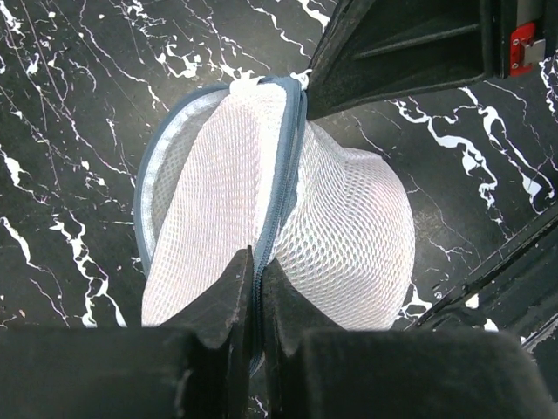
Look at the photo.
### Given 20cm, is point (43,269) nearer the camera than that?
No

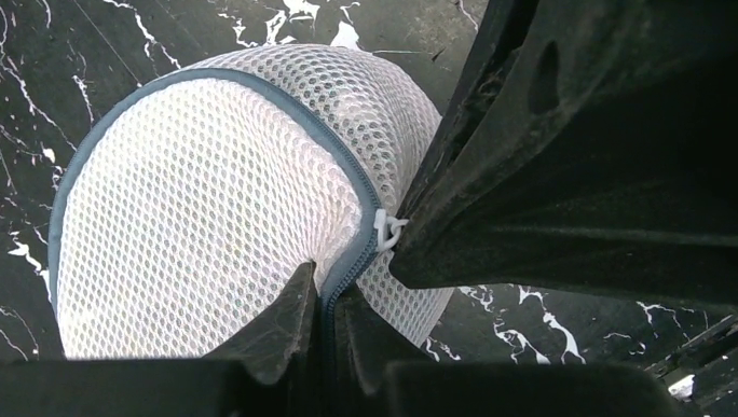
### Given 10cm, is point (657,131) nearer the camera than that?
Yes

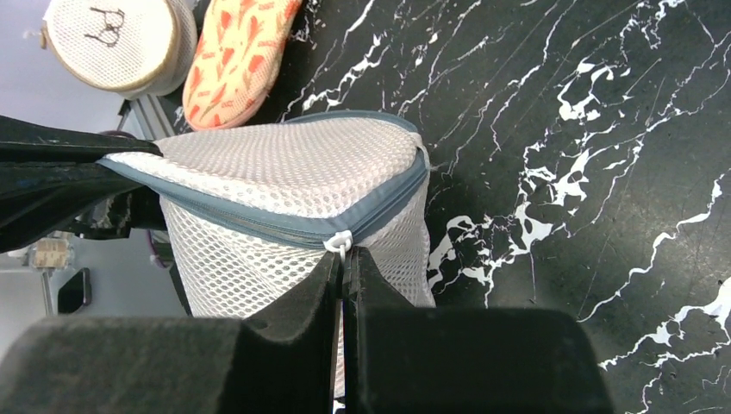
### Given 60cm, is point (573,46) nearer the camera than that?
Yes

